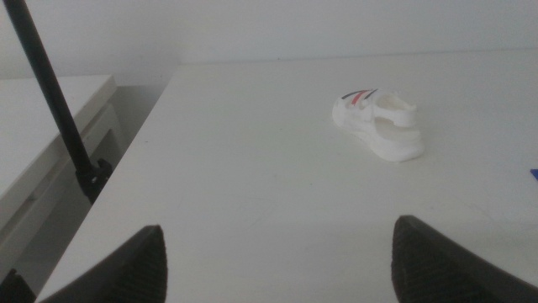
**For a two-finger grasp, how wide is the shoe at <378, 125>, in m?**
I'd estimate 0.060 meters.

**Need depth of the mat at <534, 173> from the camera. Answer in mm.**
It's roughly 353 millimeters from the lens.

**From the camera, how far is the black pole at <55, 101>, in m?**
It's 0.436 meters away.

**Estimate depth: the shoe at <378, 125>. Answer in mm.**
410 millimeters or so.

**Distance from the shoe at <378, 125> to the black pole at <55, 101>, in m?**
Somewhere around 0.363 meters.

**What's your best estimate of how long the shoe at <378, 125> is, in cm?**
Probably 10.4 centimeters.

